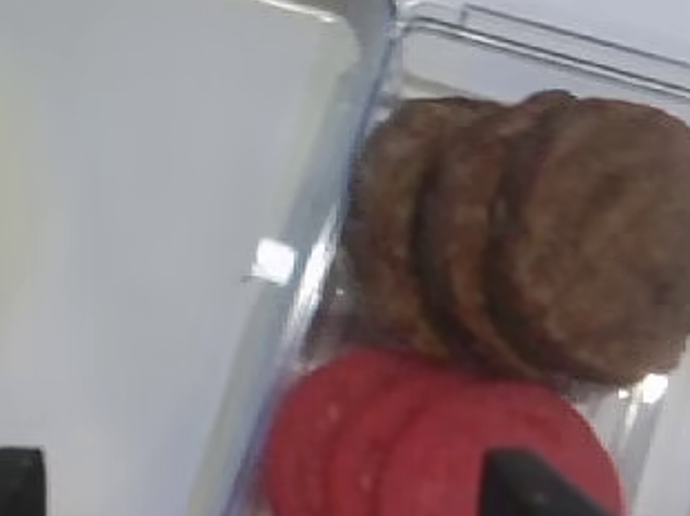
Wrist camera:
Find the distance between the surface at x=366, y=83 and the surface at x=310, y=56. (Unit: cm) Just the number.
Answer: 2.6
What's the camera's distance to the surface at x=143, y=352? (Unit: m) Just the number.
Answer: 0.376
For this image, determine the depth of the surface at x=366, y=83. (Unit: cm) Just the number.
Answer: 39.6
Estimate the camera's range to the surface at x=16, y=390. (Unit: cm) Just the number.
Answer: 37.1
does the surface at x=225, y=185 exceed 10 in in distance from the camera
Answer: Yes.
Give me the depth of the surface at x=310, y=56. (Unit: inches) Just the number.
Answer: 16.0
